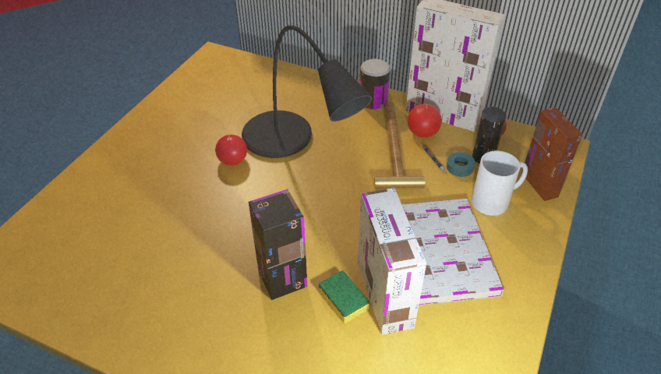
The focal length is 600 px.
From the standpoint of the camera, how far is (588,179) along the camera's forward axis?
8.068 ft

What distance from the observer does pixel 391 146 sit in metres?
1.40

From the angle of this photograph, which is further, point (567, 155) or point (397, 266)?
point (567, 155)

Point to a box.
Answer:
[453, 60]

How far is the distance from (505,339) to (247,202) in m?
0.60

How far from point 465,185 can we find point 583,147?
1.072ft

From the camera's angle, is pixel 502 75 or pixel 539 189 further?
pixel 502 75

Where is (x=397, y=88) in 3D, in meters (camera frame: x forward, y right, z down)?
(1.814, 0.205, -0.300)

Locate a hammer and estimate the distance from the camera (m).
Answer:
[396,158], 1.361 m

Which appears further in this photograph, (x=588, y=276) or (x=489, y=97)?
(x=588, y=276)

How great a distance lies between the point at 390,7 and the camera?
1643 mm

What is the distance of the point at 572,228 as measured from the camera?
2.27m

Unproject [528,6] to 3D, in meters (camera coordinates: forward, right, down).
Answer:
(1.480, 0.491, -0.448)

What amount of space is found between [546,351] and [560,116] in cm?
98.6

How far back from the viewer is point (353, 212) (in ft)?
4.19

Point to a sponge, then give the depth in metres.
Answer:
(344, 296), 1.094 metres

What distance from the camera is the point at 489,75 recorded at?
137.5 centimetres

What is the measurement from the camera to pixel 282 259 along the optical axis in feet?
3.45

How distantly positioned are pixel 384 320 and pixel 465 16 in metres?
0.68

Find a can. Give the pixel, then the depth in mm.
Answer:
(489, 132), 1310 mm

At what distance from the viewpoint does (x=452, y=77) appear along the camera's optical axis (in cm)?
139.5
